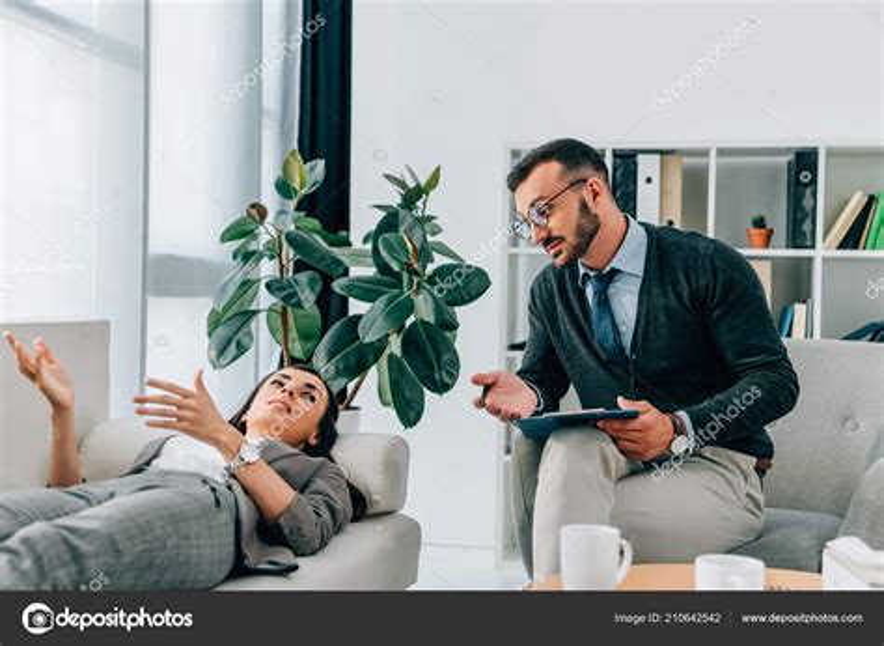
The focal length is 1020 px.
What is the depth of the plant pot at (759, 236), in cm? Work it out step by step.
Edges: (746, 235), (772, 235)
Actual size ≈ 6.8 cm
Apparent size = 772 − 746 = 26 px
Distance = focal length × actual size ÷ apparent size = 1020 × 6.8 ÷ 26 = 266.8 cm
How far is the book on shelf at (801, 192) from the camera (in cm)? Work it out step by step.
Edges: (802, 149), (801, 248)
Actual size ≈ 25.1 cm
Apparent size = √((802 − 801)² + (248 − 149)²) = 99 px
Distance = focal length × actual size ÷ apparent size = 1020 × 25.1 ÷ 99 = 258.6 cm
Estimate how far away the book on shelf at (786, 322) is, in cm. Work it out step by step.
Edges: (788, 305), (784, 338)
Actual size ≈ 8.3 cm
Apparent size = √((788 − 784)² + (338 − 305)²) = 33 px
Distance = focal length × actual size ÷ apparent size = 1020 × 8.3 ÷ 33 = 256.5 cm
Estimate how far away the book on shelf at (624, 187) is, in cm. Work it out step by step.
Edges: (624, 149), (624, 212)
Actual size ≈ 16.0 cm
Apparent size = 212 − 149 = 63 px
Distance = focal length × actual size ÷ apparent size = 1020 × 16.0 ÷ 63 = 259.0 cm
